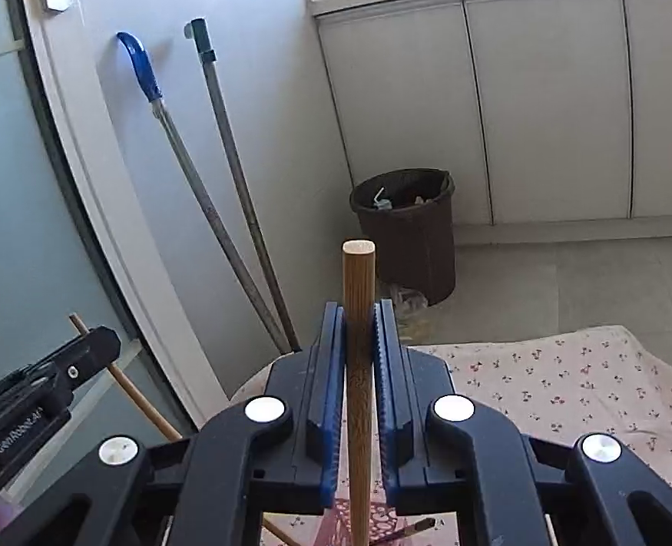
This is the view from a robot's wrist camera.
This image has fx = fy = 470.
depth of the spot at pixel (123, 301)
Answer in a sentence. Answer: The z-distance from the camera to the spot at pixel (123, 301) is 19.9 in.
Compute the depth of the spot at pixel (118, 282) in camera coordinates. Answer in a sentence. Answer: The camera is separated from the spot at pixel (118, 282) by 19.4 in.
Can you tell if the spot at pixel (422, 159) is more than 40 in away from the camera? Answer: yes
At what distance from the camera does the spot at pixel (222, 321) appear? Answer in a sentence. Answer: Looking through the camera, the spot at pixel (222, 321) is about 33.0 in away.
So how far is the spot at pixel (222, 321) from the spot at pixel (359, 83)? Answer in a sentence. Answer: As the crow flies, the spot at pixel (222, 321) to the spot at pixel (359, 83) is 29.1 in.
depth from camera for the spot at pixel (534, 342)
Answer in a sentence. Answer: In this image, the depth of the spot at pixel (534, 342) is roughly 24.7 in.
In this picture, how far from the camera is the spot at pixel (398, 460)? Answer in a sentence. Answer: Looking through the camera, the spot at pixel (398, 460) is about 2.9 in away.
